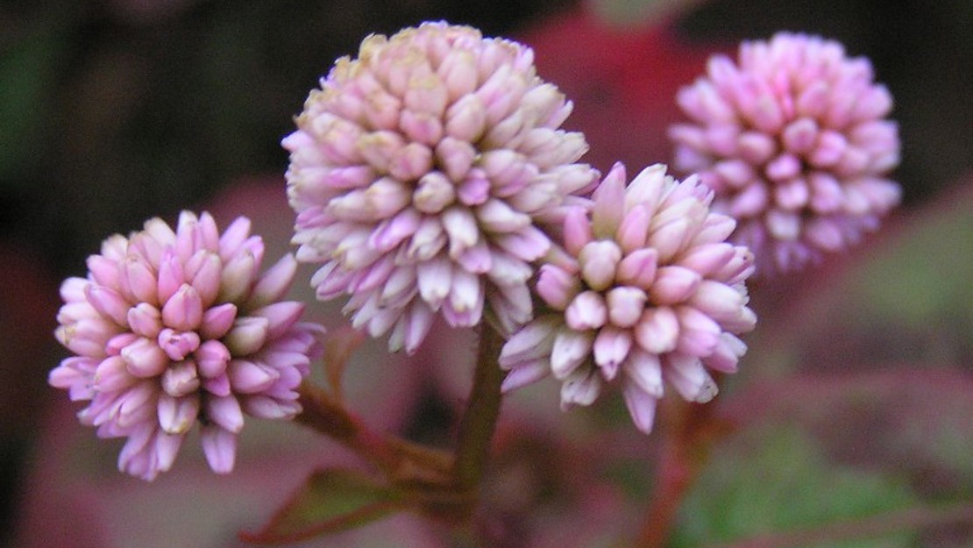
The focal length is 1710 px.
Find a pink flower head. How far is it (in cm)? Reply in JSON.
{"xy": [432, 180], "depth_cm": 5.7}
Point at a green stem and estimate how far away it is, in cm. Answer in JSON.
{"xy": [480, 413], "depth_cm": 6.5}
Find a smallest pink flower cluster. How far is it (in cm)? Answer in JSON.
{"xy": [181, 341], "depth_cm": 6.0}
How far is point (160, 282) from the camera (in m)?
0.061
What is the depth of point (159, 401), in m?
0.061
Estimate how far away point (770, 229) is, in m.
0.075
